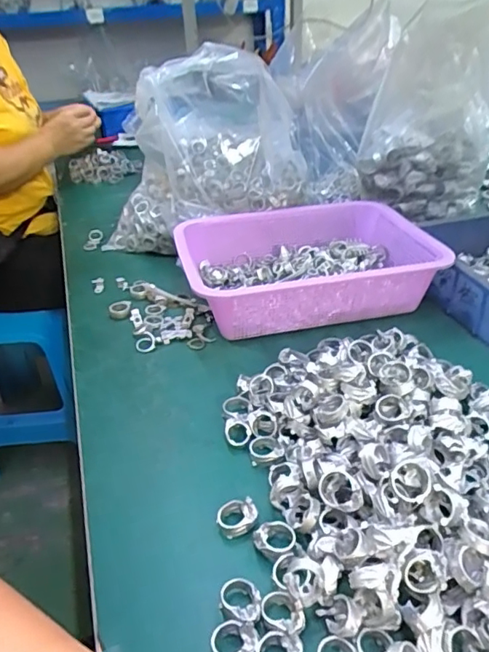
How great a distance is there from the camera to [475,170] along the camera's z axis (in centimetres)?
74.2

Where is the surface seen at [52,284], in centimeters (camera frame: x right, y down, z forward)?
(-39.3, -8.4, 104.7)

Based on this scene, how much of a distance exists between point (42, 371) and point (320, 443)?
4.409ft

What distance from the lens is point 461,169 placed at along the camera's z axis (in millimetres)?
737

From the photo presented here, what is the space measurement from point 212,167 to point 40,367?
108.3 centimetres

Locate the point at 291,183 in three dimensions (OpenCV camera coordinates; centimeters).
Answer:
(6.8, -20.7, 74.6)

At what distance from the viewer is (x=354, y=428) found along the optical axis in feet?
1.340

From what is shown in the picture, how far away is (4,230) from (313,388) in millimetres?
885

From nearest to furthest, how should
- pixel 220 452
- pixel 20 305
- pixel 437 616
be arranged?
pixel 437 616
pixel 220 452
pixel 20 305

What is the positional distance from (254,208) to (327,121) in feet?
1.201

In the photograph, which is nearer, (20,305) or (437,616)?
(437,616)

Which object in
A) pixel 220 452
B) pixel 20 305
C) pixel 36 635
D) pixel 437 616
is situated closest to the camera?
pixel 36 635

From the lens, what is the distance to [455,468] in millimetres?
365

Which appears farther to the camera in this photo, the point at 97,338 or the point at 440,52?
the point at 440,52

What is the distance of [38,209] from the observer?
112.2 cm

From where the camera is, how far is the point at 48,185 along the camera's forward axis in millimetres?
1097

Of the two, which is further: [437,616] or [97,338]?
[97,338]

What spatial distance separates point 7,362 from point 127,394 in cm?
119.4

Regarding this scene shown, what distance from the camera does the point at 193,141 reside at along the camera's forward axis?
79.9cm

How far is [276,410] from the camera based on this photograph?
454 millimetres

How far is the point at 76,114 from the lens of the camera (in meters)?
1.011

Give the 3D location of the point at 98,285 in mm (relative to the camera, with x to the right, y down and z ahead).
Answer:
(-199, -55, 699)

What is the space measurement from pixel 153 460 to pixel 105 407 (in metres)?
0.089
